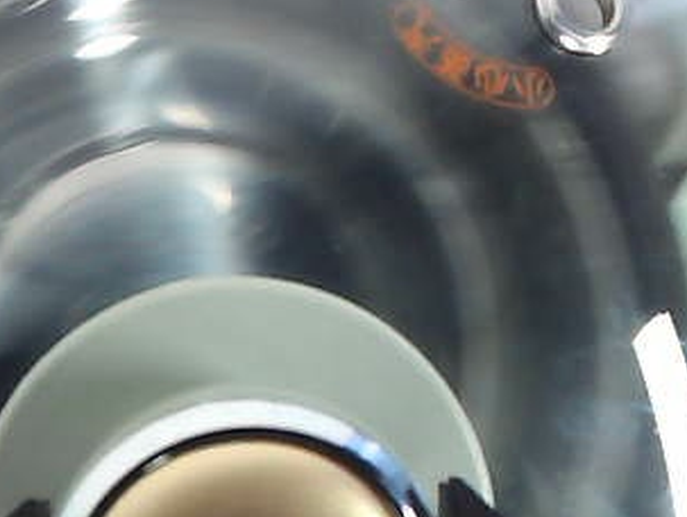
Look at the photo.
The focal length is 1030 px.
**Question:** distance from camera to the point at (416, 202)?
**Answer:** 30.4 centimetres

**Question:** depth from camera for the point at (41, 198)
**Answer:** 29.0 centimetres

**Question:** Give me the direct distance from the point at (343, 420) to the point at (41, 198).
**Answer:** 19.9 centimetres

**Question:** How much distance separates the camera from the point at (348, 445)?
**Answer:** 11.2 centimetres

**Question:** What's the camera depth reading for the point at (57, 382)?
**Answer:** 12.7 centimetres

